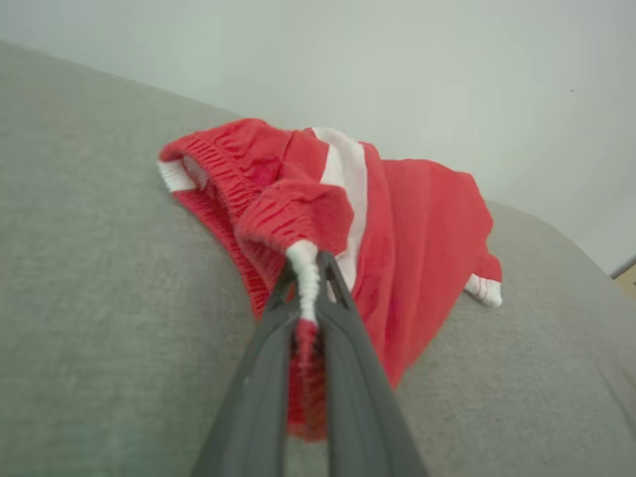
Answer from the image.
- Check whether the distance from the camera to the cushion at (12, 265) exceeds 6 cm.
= Yes
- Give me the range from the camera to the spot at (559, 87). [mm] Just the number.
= 578
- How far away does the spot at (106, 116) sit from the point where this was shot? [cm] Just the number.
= 17.9
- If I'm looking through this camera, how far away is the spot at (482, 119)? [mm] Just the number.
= 580
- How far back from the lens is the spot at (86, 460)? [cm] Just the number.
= 7.9
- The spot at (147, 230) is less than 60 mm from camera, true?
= No
